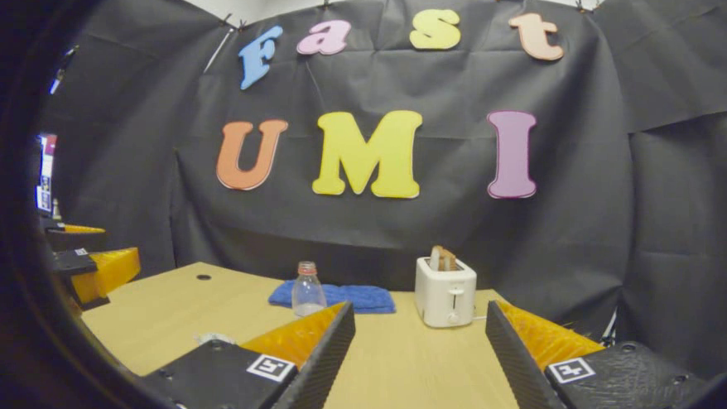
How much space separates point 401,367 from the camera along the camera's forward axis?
1.368 feet

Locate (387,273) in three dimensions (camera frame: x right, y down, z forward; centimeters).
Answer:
(7.0, 25.8, 85.2)

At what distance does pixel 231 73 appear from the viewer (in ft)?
3.691

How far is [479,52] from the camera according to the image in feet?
2.470

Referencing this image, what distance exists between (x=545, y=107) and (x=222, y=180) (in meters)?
1.265

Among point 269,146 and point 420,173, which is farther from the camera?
point 269,146

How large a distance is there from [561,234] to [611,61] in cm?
76.1

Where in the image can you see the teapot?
[213, 339]

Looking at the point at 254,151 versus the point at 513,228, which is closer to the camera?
the point at 513,228

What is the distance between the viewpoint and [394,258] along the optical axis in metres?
0.833

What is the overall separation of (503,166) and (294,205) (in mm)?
704

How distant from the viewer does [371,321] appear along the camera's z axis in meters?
0.633

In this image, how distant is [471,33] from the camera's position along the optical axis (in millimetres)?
763

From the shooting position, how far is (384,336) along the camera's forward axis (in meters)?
0.552

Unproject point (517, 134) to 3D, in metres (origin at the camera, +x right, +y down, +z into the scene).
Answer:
(0.451, -0.237, 0.669)

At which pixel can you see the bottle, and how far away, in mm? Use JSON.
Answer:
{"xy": [305, 289], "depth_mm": 421}

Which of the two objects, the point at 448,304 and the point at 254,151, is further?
the point at 254,151

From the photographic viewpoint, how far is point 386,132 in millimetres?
830

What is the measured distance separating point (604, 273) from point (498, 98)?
733 millimetres
